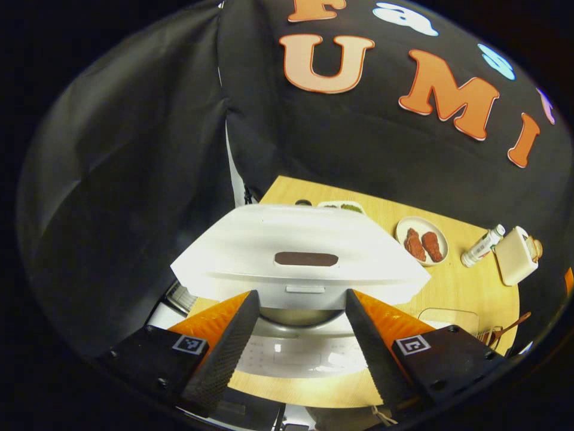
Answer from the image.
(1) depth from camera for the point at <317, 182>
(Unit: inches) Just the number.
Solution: 31.7
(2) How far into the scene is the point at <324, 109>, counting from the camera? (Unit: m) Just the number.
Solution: 0.560
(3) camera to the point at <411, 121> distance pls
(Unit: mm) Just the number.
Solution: 436
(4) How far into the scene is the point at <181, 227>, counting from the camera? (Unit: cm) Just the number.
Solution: 79.5
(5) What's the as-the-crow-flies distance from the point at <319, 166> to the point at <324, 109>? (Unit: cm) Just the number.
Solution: 26.7
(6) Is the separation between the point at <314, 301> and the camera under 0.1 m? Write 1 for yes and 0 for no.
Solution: 0
